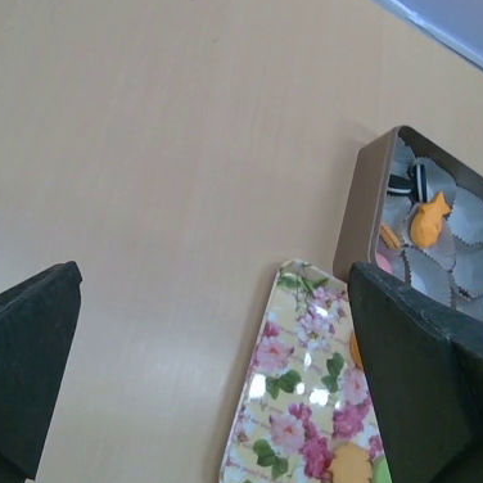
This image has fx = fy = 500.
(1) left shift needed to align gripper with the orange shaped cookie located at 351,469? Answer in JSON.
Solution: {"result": false}
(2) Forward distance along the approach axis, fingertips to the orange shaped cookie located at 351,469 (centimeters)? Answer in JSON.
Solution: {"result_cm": 1.5}
